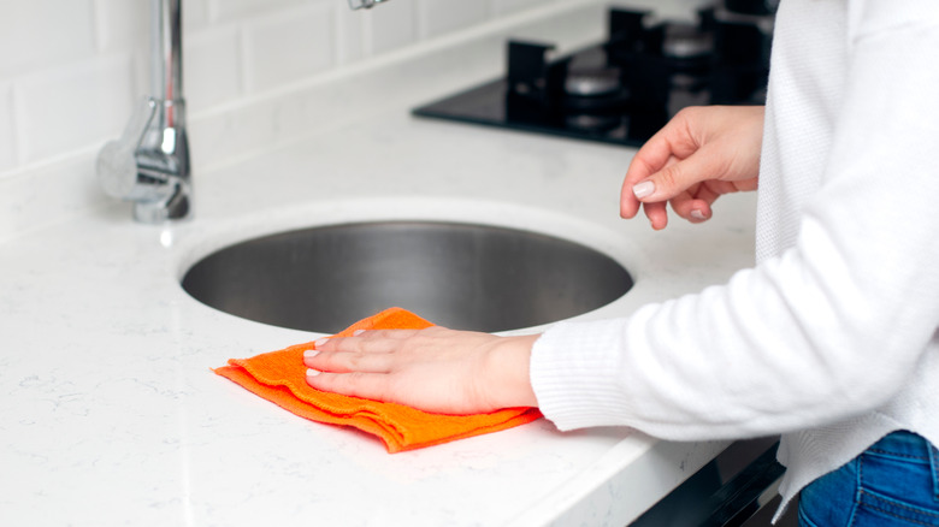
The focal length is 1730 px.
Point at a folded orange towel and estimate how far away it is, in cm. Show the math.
Position in the image: (364, 412)
Edges: (214, 371), (539, 416)
Size in the image = √((539 − 214)² + (416 − 371)²) = 328 px
Physical size ≈ 23.8 cm
Distance = focal length × physical size ÷ size in the image = 1730 × 23.8 ÷ 328 = 125.5 cm
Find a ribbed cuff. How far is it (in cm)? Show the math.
Position in the image: (579, 373)
Edges: (576, 427), (584, 323)
Size in the image = √((584 − 576)² + (427 − 323)²) = 104 px
Physical size ≈ 7.5 cm
Distance = focal length × physical size ÷ size in the image = 1730 × 7.5 ÷ 104 = 124.8 cm
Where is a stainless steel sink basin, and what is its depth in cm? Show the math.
Position in the image: (407, 276)
Edges: (183, 279), (631, 279)
Size in the image = 631 − 183 = 448 px
Physical size ≈ 45.0 cm
Distance = focal length × physical size ÷ size in the image = 1730 × 45.0 ÷ 448 = 173.8 cm
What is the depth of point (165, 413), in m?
1.25
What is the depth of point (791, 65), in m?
1.22
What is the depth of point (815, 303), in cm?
112.9
